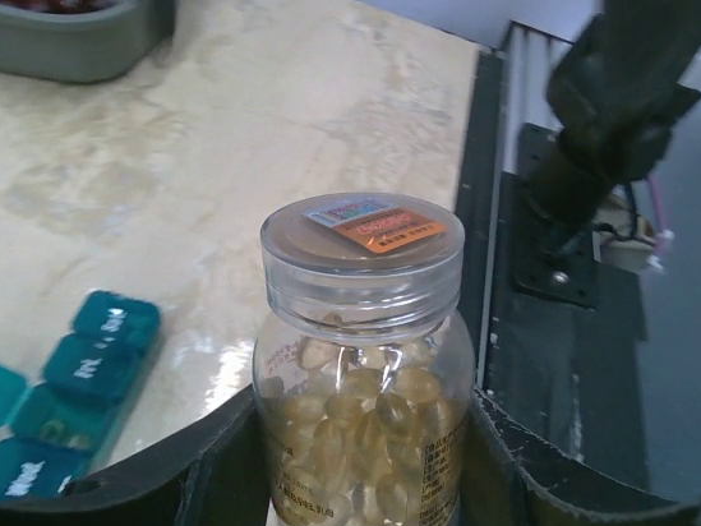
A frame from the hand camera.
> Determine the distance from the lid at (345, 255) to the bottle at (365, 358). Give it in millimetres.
21
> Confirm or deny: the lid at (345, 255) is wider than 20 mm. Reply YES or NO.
YES.
